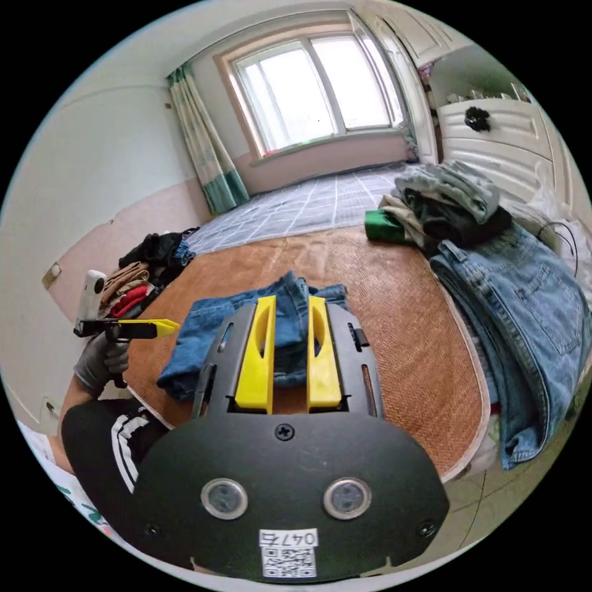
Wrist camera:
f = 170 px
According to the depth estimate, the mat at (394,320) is 29.6 centimeters from the camera.
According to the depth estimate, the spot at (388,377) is 22.8 centimeters from the camera.
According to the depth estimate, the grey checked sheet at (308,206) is 99.0 centimeters from the camera.
